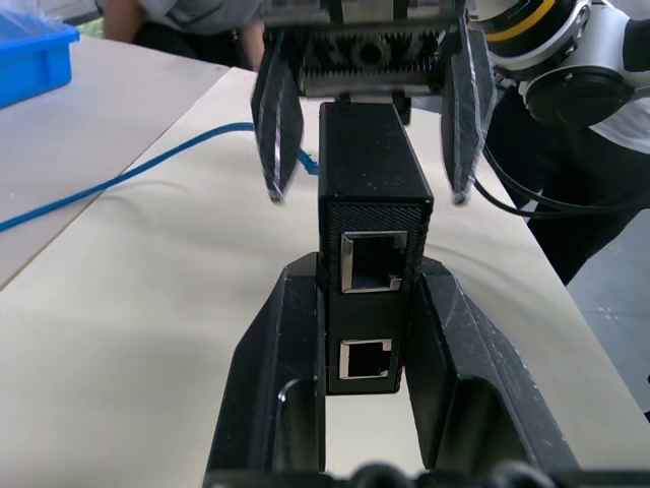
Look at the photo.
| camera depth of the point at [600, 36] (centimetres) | 24 |
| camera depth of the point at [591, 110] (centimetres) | 26 |
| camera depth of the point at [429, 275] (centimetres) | 8 |
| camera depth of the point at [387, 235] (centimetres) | 7 |
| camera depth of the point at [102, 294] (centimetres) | 26 |
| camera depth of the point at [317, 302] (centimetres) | 7 |
